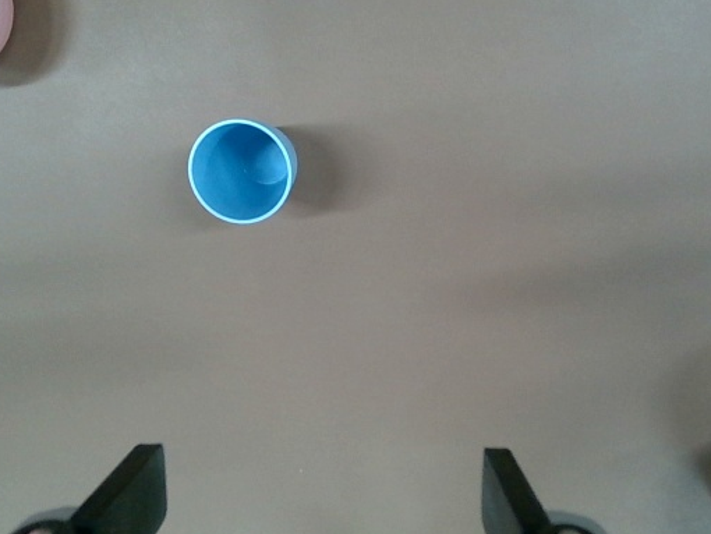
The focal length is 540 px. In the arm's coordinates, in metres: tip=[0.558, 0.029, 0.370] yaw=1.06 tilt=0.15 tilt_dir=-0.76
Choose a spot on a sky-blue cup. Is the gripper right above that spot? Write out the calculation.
Sky-blue cup: pixel (241, 163)
Where the gripper would land: (363, 227)
Offset right in the picture: about -0.112 m
Offset up in the picture: about 0.062 m
Picture right, in the arm's axes = (cos(yaw), sin(yaw)) = (cos(1.06), sin(1.06)) = (0.489, 0.872)
Picture up, in the arm's axes = (-sin(yaw), cos(yaw)) = (-0.872, 0.489)
Move = offset right * picture right + offset up * picture up = -0.112 * (0.489, 0.872) + 0.062 * (-0.872, 0.489) = (-0.109, -0.067) m
Goal = tip + move = (0.558, 0.029) + (-0.109, -0.067) = (0.449, -0.038) m
Length of the move = sqrt((-0.109)^2 + (-0.067)^2) = 0.128 m
Lined up (within 0.02 m)? 0.128 >= 0.02, so no
